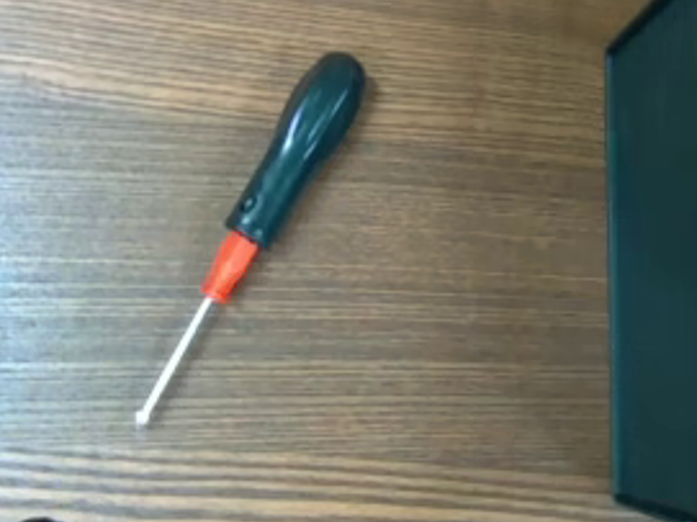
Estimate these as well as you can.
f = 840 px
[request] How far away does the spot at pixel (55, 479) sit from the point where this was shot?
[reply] 29.2 centimeters
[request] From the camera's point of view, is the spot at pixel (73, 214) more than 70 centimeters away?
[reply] nope
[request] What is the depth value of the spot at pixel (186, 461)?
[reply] 29.5 centimeters
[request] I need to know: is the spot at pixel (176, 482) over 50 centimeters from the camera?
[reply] nope
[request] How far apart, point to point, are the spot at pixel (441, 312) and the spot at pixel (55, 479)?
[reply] 14.2 centimeters
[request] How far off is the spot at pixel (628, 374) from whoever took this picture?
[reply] 29.7 centimeters
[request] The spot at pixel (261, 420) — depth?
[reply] 29.9 centimeters
